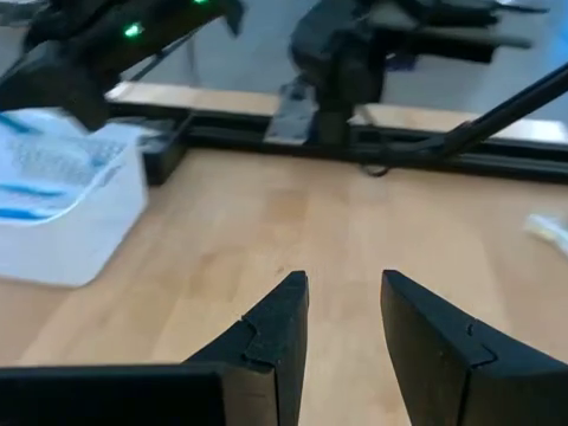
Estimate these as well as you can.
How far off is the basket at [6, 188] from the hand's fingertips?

0.418 m

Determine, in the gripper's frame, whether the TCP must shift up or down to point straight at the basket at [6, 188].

down

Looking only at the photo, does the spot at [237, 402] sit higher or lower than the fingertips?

lower

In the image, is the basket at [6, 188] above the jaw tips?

yes

